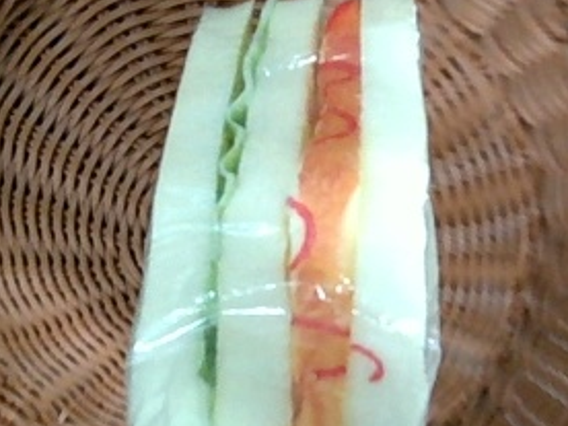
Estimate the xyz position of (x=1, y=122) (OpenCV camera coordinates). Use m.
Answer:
(-0.099, -0.032, 0.288)

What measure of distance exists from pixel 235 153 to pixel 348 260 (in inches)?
1.12

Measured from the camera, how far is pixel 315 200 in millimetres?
132

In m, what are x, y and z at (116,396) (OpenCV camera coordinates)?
(-0.064, 0.070, 0.313)

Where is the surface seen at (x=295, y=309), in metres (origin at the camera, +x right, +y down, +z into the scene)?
(0.002, 0.015, 0.127)

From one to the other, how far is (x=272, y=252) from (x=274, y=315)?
0.035 ft

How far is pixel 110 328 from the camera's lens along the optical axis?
1.002 ft

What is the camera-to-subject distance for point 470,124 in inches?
10.68

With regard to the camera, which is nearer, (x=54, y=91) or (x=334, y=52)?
(x=334, y=52)

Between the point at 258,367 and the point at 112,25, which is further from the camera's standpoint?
the point at 112,25

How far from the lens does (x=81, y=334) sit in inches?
12.12

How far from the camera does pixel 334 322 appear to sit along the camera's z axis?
0.126m

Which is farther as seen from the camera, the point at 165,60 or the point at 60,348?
the point at 60,348

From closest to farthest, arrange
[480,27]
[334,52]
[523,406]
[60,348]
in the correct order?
[334,52] → [480,27] → [523,406] → [60,348]

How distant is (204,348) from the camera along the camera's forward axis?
0.420 ft

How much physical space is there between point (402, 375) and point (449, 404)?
18.8 cm

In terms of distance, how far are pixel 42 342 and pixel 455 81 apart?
7.17 inches

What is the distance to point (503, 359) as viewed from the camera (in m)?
0.293

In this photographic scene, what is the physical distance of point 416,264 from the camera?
0.128m

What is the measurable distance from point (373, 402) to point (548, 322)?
0.176m

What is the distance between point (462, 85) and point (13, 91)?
155mm

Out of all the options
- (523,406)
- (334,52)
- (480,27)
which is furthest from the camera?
(523,406)

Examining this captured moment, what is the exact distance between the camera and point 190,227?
0.136 metres
